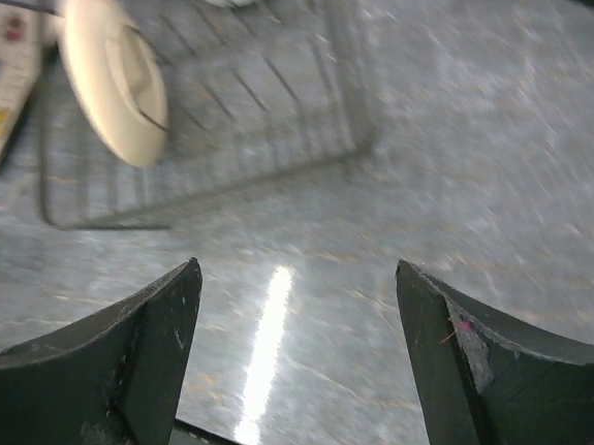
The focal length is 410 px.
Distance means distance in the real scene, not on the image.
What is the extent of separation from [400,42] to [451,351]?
13.28 inches

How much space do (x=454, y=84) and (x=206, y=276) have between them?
27.6cm

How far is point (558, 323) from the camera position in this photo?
0.287 m

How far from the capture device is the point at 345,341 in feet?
1.064

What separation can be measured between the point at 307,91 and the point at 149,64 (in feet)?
0.479

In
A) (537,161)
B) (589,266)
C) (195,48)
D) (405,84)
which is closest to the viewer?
(589,266)

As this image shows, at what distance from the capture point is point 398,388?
307 mm

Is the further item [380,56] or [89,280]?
[89,280]

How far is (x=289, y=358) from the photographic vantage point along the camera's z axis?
13.13 inches

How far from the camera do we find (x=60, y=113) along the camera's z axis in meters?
0.458

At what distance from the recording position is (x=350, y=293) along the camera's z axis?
1.086 ft

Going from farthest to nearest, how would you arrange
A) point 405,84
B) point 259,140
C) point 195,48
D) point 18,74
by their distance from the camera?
point 18,74 > point 195,48 > point 259,140 > point 405,84

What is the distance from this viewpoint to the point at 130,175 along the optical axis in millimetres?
414

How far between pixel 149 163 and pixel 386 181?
21.0 centimetres

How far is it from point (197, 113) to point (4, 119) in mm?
241

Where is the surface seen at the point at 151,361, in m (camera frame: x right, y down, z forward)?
(-0.036, 0.035, 0.101)

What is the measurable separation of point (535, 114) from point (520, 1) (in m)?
0.107

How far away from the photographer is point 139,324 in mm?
95

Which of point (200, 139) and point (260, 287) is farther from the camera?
point (200, 139)

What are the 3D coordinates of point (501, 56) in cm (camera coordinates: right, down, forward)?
(17.5, -14.2, 33.7)

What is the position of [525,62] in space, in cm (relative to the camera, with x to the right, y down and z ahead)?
(19.1, -13.4, 33.0)

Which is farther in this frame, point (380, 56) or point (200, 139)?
point (200, 139)

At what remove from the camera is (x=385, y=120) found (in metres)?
0.353
